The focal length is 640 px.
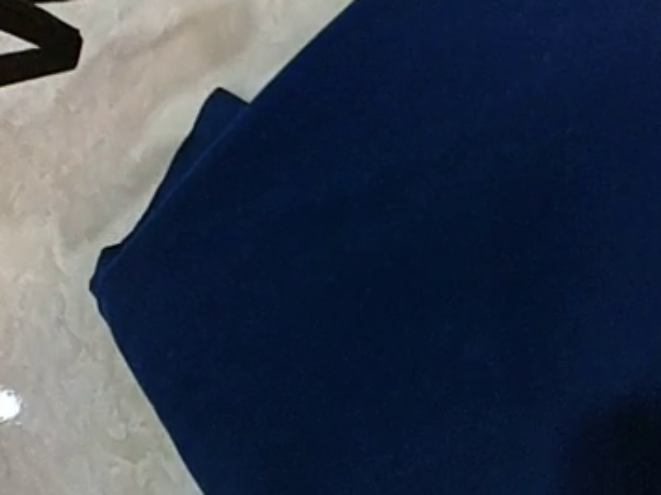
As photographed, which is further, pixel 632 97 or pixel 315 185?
pixel 315 185

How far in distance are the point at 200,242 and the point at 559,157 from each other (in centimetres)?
14.0

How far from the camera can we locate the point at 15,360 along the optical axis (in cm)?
32.4

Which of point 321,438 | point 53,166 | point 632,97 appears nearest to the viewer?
point 632,97

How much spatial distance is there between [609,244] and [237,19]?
207mm

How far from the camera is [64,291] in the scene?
1.025 feet

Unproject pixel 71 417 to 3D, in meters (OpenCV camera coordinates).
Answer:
(-0.131, 0.084, 0.293)

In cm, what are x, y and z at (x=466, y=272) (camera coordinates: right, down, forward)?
(4.4, 0.8, 20.2)

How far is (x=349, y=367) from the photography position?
0.213 metres

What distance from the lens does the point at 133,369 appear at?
0.258 meters

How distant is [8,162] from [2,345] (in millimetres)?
113

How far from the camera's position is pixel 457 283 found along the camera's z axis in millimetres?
202

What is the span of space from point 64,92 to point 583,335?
1.036 ft

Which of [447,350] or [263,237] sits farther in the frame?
[263,237]

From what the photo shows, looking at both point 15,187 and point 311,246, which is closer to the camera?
point 311,246

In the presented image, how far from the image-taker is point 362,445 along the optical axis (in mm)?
205

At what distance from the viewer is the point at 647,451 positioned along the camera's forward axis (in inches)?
6.31

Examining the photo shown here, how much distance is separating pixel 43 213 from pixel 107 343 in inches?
3.75

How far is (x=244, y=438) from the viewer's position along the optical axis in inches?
8.91

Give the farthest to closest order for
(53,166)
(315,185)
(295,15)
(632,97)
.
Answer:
(53,166), (295,15), (315,185), (632,97)

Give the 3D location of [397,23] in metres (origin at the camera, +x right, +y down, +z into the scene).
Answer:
(0.024, -0.086, 0.233)

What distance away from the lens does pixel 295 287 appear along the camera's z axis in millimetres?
230

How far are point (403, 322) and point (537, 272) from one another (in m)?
0.047
